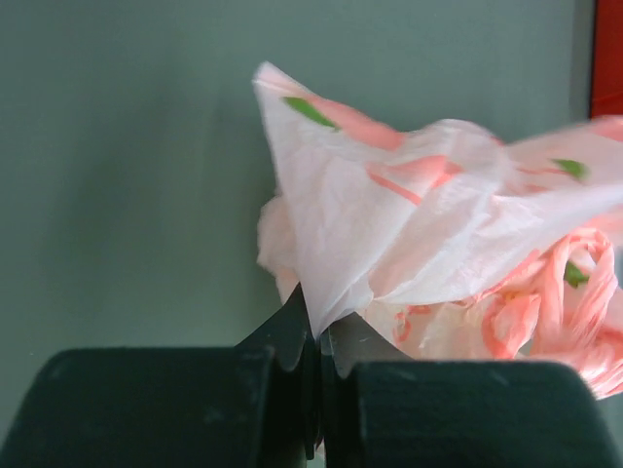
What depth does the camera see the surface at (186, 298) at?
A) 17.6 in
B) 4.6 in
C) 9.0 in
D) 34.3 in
C) 9.0 in

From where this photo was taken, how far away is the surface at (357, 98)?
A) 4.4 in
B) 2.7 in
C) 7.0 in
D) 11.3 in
D) 11.3 in

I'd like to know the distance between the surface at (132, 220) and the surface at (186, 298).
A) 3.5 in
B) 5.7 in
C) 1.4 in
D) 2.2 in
D) 2.2 in

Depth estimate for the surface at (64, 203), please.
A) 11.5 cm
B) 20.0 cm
B) 20.0 cm

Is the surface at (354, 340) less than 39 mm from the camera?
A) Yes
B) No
B) No

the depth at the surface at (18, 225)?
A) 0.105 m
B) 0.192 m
B) 0.192 m

